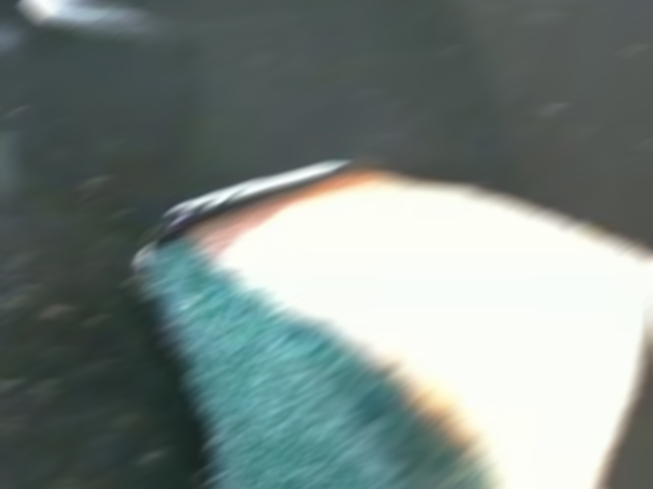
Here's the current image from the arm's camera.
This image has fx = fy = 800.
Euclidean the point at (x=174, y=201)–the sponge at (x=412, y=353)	0.036 metres
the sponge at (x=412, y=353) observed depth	0.105 metres
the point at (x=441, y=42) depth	0.110 metres
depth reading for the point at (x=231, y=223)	0.104 metres
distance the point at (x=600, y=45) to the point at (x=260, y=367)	0.069 metres
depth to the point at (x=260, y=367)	0.104 metres
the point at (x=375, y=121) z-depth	0.109 metres
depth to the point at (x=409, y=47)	0.109 metres
